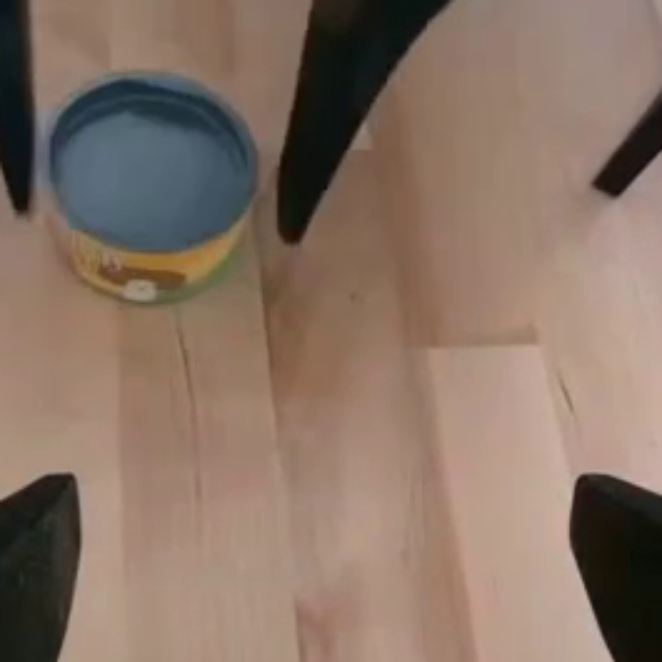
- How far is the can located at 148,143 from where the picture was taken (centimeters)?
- 24.1 centimeters
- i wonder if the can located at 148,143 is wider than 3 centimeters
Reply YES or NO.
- YES
